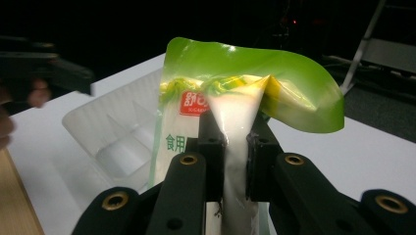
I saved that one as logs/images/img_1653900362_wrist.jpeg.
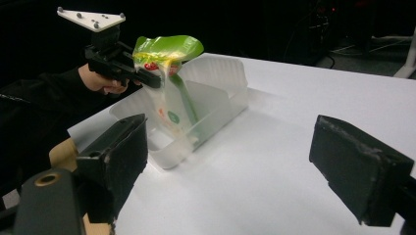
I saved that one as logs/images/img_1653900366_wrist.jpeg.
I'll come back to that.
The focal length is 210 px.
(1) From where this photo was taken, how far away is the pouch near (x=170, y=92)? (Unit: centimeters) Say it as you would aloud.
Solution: thirty-three centimetres
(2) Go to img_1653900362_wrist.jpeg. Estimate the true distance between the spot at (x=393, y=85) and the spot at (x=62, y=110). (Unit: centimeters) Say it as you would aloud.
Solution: two hundred eight centimetres
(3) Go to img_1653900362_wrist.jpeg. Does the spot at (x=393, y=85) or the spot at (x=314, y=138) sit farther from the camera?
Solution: the spot at (x=393, y=85)
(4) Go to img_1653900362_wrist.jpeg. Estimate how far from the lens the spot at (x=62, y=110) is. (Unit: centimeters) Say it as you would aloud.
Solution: forty-nine centimetres
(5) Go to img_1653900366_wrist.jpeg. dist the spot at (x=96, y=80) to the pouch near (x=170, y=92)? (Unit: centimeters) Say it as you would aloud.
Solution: fifteen centimetres
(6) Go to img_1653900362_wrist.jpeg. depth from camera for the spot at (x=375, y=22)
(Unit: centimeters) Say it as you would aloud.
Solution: one hundred thirty centimetres
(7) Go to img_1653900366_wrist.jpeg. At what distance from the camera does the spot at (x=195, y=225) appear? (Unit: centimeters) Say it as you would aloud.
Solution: twenty-six centimetres
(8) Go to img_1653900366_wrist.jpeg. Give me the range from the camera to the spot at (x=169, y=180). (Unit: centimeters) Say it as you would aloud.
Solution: thirty-three centimetres
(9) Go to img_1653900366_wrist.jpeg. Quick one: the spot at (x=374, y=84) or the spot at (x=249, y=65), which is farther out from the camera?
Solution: the spot at (x=249, y=65)
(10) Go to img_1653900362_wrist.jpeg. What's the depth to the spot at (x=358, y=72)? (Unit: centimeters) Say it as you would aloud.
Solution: one hundred seventy-six centimetres
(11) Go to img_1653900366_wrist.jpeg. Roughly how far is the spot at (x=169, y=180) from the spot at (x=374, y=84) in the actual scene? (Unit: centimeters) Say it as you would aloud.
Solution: forty centimetres
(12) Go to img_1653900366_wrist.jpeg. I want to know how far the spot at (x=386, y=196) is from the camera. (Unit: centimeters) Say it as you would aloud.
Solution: six centimetres
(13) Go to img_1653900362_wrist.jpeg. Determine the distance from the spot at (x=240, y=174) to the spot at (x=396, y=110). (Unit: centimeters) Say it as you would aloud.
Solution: one hundred eighty-five centimetres
